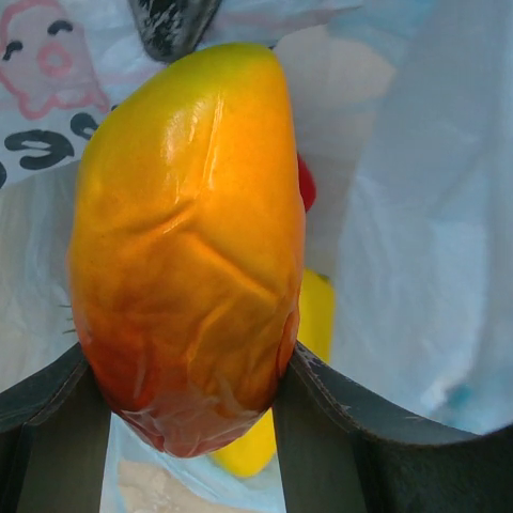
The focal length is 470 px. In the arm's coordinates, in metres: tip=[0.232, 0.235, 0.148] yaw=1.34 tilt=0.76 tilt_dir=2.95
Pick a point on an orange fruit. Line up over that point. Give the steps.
Orange fruit: at (184, 255)
Spot straight below the gripper: (195, 344)
Offset right in the picture ≈ 0.001 m
Offset up in the picture ≈ 0.031 m
Picture right, in the arm's axes = (cos(yaw), sin(yaw)) = (cos(1.34), sin(1.34)) = (0.229, 0.973)
Picture up, in the arm's axes = (-sin(yaw), cos(yaw)) = (-0.973, 0.229)
Move = offset right * picture right + offset up * picture up = 0.001 * (0.229, 0.973) + 0.031 * (-0.973, 0.229) = (-0.030, 0.008) m
Goal = tip + move = (0.232, 0.235) + (-0.030, 0.008) = (0.202, 0.243) m
Distance to move = sqrt((-0.030)^2 + 0.008^2) = 0.031 m
Lined up before the move (within 0.02 m)? 0.031 >= 0.02, so no
